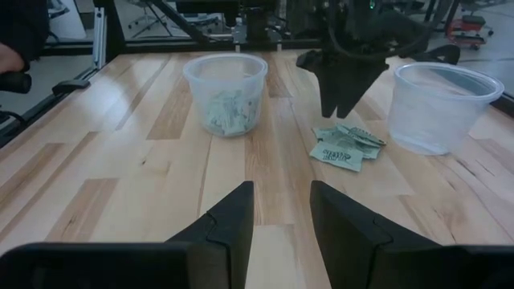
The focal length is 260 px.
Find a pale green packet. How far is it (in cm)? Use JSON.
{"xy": [341, 156], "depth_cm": 31.4}
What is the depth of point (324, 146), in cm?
33.2
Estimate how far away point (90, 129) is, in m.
0.376
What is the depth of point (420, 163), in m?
0.308
